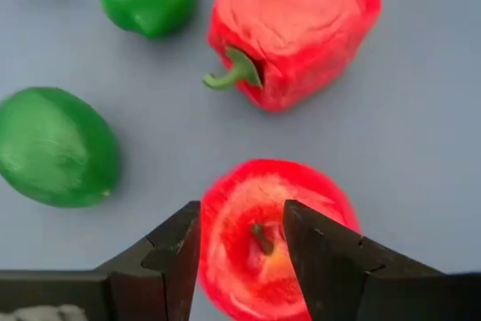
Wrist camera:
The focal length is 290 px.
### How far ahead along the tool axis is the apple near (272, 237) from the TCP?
6 millimetres.

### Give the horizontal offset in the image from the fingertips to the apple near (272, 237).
Right by 14 millimetres.

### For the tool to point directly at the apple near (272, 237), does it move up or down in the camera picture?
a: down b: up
a: down

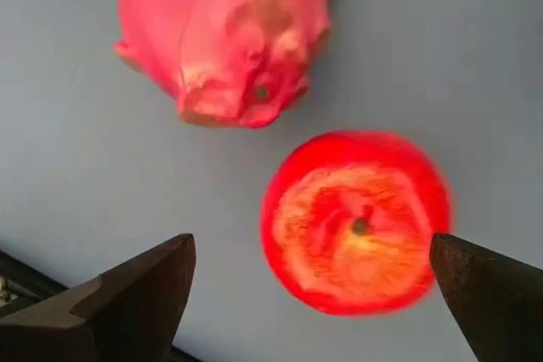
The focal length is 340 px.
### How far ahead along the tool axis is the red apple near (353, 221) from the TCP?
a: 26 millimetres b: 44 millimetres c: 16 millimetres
c: 16 millimetres

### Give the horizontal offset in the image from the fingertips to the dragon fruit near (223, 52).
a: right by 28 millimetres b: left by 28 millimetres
b: left by 28 millimetres

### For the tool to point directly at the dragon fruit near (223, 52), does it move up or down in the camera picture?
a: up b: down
a: up

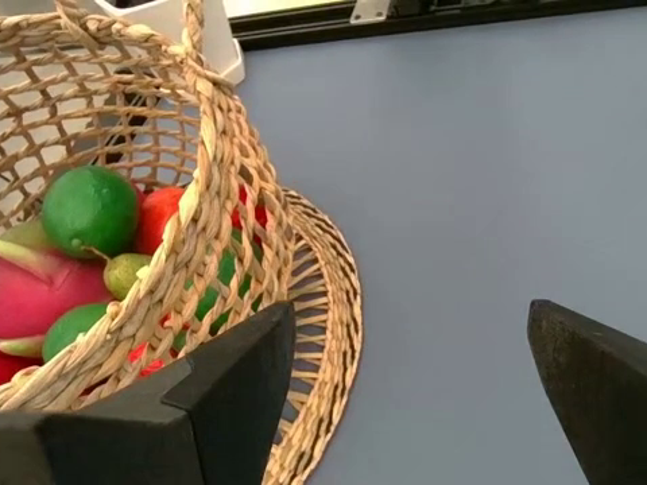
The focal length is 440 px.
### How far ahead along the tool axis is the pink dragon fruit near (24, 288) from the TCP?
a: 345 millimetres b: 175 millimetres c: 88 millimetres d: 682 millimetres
b: 175 millimetres

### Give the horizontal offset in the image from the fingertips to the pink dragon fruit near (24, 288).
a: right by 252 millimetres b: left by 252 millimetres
b: left by 252 millimetres

